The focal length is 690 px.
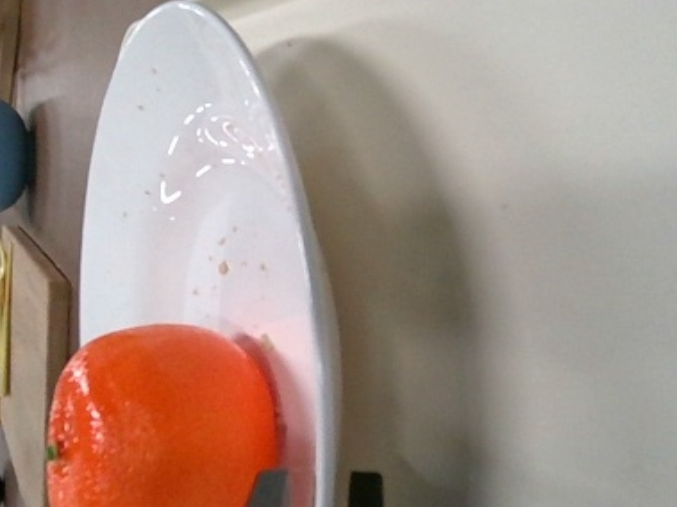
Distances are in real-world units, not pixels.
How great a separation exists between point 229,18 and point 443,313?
16.5 cm

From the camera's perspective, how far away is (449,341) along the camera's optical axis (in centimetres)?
15.1

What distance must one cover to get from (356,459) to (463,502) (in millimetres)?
44

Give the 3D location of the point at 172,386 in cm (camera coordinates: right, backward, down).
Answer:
(-4.5, -19.1, 3.7)

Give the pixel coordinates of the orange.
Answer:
(158,438)

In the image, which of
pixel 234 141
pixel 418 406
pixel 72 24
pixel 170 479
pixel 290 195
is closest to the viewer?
pixel 290 195

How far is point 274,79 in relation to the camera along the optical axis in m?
0.23

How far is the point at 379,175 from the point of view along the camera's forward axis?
0.18 metres

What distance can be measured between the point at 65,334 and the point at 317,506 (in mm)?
469

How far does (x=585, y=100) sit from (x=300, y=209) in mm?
57

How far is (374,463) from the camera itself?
0.18 m

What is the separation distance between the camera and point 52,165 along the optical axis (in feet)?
2.01

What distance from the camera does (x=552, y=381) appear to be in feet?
0.41

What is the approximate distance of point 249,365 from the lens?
0.21m

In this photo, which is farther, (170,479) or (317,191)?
(317,191)

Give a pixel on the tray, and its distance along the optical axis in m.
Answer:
(647, 190), 0.107 m

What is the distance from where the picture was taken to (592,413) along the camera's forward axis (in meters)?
0.12

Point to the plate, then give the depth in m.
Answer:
[200,224], 0.255 m

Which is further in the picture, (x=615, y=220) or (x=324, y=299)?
(x=324, y=299)

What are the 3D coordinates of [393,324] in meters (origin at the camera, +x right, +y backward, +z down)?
(0.014, -0.170, 0.017)
